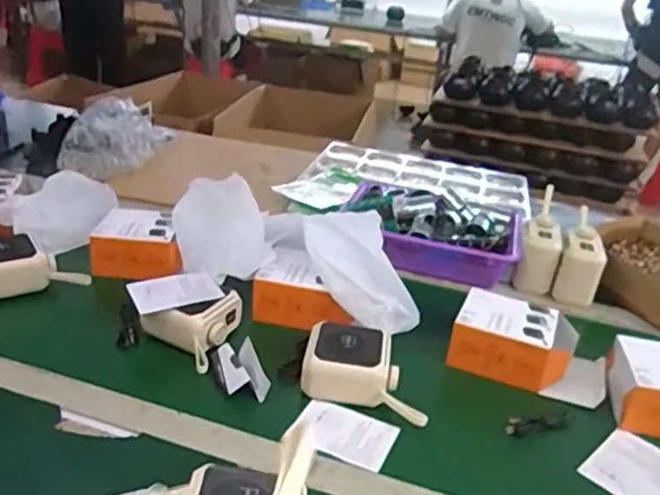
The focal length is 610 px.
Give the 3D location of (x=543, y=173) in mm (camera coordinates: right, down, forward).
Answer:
(881, -305, 2527)

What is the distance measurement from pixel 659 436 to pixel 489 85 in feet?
6.770

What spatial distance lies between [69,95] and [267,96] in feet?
2.343

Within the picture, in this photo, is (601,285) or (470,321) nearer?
(470,321)

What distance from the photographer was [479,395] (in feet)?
2.309

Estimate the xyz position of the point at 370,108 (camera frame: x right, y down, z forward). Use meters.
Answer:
(0.140, -0.480, 2.107)

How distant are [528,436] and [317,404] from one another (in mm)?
224

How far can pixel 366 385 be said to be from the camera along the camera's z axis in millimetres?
646

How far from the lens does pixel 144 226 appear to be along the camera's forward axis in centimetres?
87.1

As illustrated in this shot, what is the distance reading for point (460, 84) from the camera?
8.184 ft

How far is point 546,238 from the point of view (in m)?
0.880

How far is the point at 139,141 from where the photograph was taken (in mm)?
1236

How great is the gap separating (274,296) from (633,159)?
6.789 feet

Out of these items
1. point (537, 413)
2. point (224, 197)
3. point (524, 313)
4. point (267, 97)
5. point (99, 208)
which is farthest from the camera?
point (267, 97)

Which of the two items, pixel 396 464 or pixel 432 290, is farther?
pixel 432 290

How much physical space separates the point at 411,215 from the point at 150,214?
39.6 cm

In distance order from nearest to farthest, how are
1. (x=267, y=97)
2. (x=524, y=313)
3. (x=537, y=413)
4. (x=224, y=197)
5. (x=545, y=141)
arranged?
(x=537, y=413)
(x=524, y=313)
(x=224, y=197)
(x=267, y=97)
(x=545, y=141)

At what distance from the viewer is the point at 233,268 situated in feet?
2.647

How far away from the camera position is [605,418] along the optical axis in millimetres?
674

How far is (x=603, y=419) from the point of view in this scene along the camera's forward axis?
0.673 metres

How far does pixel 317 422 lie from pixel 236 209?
1.074ft

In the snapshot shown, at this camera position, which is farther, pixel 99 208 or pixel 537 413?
pixel 99 208

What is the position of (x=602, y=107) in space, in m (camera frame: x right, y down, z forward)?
(1.035, -0.532, 2.319)
